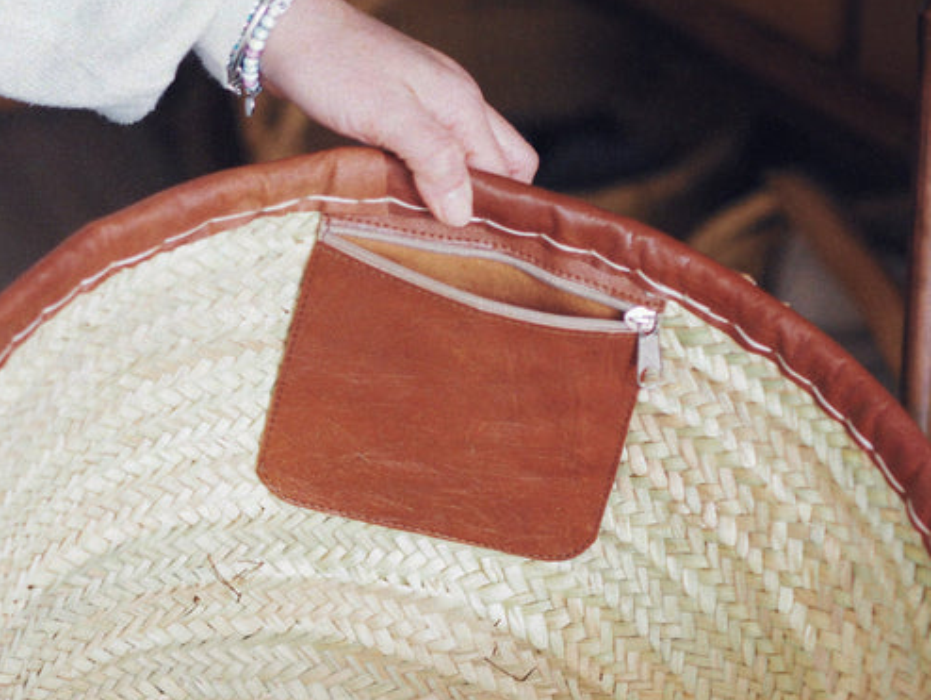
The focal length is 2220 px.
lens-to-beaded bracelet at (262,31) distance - 927 mm
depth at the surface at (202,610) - 1061 mm
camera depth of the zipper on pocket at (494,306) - 955 mm
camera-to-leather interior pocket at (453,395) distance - 973 mm
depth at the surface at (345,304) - 962 mm
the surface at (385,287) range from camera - 955 mm
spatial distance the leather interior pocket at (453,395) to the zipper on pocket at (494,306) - 44 mm
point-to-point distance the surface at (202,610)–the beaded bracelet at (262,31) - 277 mm
